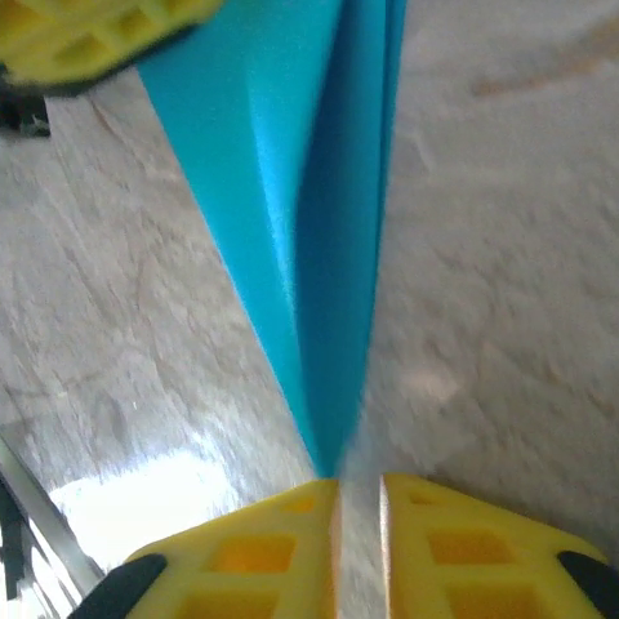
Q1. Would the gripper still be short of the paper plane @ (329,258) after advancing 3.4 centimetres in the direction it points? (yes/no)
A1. No.

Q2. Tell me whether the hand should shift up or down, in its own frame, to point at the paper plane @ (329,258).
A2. Up.

